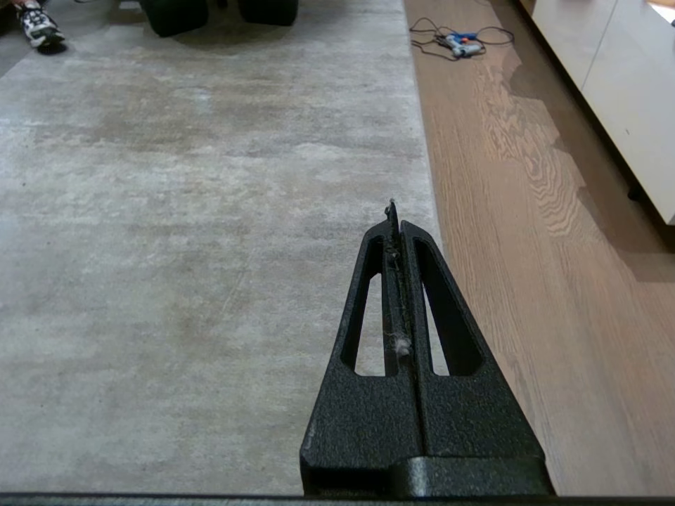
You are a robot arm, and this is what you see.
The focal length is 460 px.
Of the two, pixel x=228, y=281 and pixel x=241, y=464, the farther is pixel x=228, y=281.
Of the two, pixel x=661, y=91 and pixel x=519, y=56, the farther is pixel x=519, y=56.
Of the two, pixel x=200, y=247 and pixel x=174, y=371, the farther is pixel x=200, y=247.
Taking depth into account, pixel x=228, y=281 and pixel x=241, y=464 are 387 mm apart.
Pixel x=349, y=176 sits 1220 mm from the camera.
